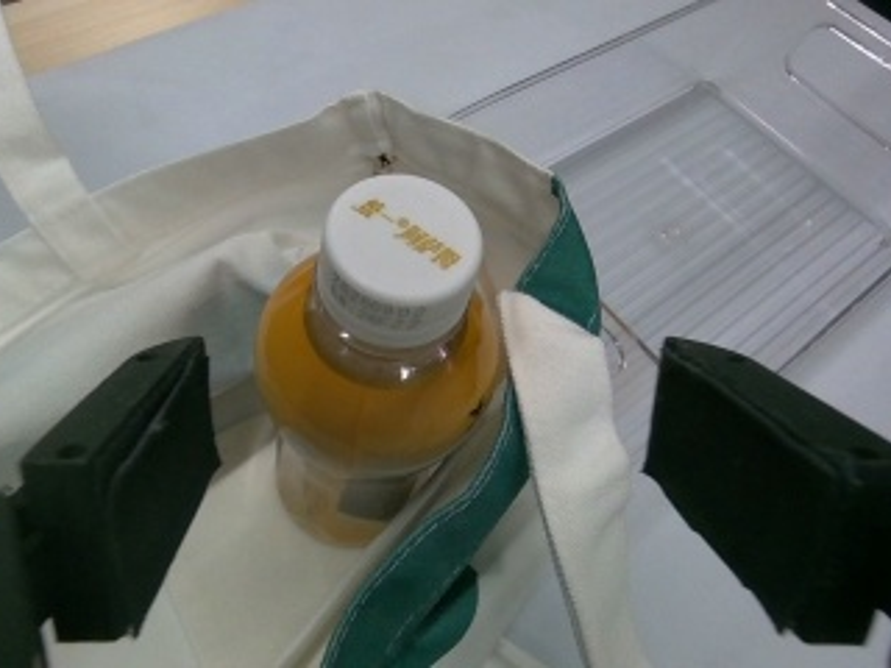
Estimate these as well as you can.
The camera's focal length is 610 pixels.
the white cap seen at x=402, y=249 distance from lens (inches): 4
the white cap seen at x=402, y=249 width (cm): 3
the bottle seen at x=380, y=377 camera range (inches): 5
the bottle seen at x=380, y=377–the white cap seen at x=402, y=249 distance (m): 0.03
